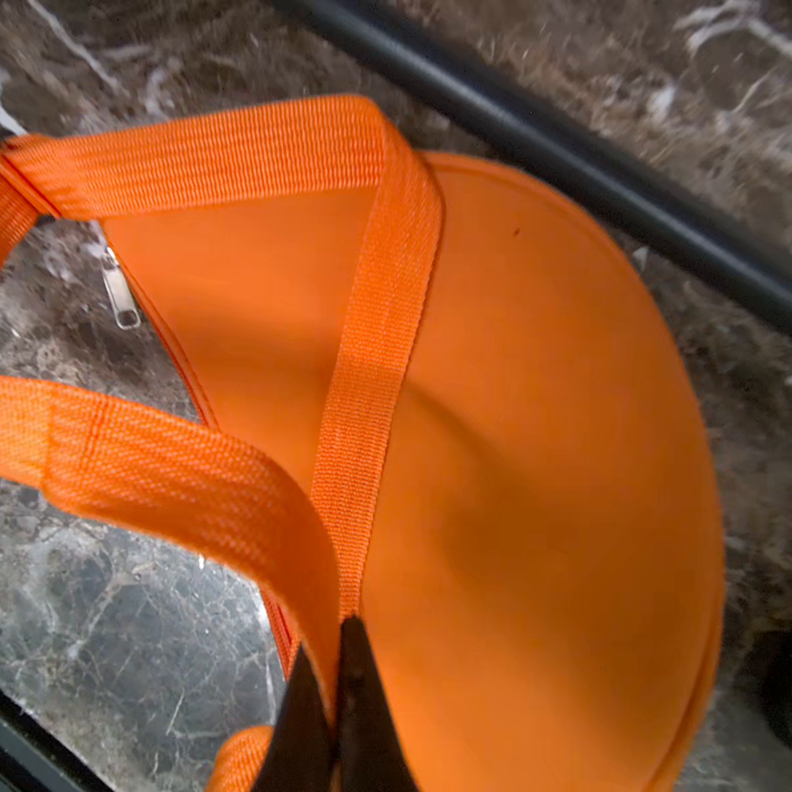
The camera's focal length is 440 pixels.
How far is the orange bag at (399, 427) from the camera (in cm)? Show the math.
Real size: about 29.7 cm
Opposite edges: (3, 146), (717, 653)
Apparent size = sqrt((717 - 3)^2 + (653 - 146)^2) = 876 px
Distance = focal length * real size / apparent size = 440 * 29.7 / 876 = 14.9 cm
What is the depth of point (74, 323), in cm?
18.7
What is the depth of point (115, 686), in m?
0.182
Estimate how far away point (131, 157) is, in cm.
16.0
